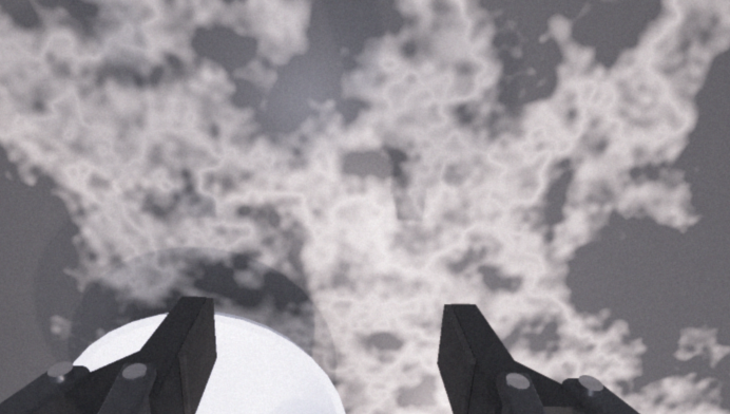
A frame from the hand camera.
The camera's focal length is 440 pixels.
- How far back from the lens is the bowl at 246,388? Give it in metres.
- 0.190 metres
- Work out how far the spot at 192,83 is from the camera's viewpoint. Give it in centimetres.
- 14.8 centimetres
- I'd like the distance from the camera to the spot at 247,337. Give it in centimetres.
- 17.9 centimetres
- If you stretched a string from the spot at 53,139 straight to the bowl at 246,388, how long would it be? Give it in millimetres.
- 125 millimetres
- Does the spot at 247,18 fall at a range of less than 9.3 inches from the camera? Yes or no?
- Yes
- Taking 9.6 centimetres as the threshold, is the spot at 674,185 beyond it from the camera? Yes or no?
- Yes
